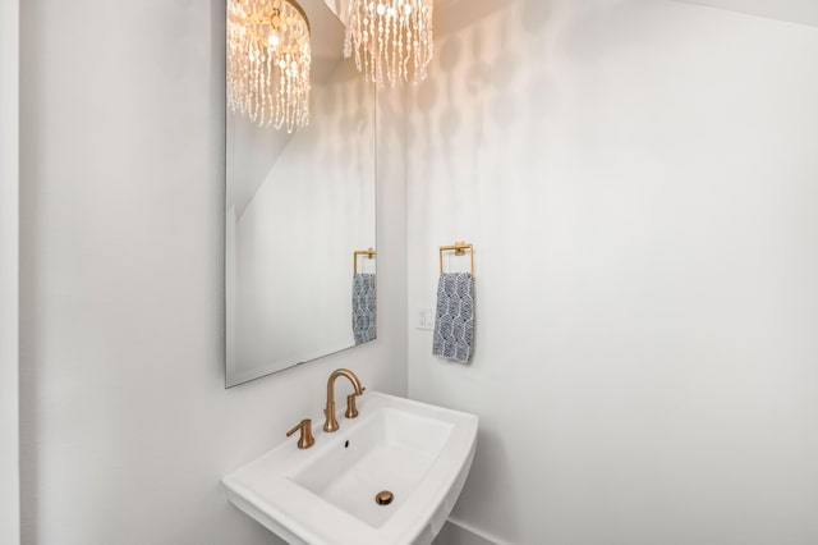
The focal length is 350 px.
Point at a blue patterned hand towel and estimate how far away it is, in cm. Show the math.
Pixel: (454, 317)
Edges: (454, 360), (456, 273)
Size in the image = sqrt((456 - 454)**2 + (360 - 273)**2) = 87 px
True size ~ 41.0 cm
Distance from the camera = focal length * true size / size in the image = 350 * 41.0 / 87 = 164.9 cm
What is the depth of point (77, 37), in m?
0.843
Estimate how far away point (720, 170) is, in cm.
124.3
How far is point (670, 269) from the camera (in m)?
1.313
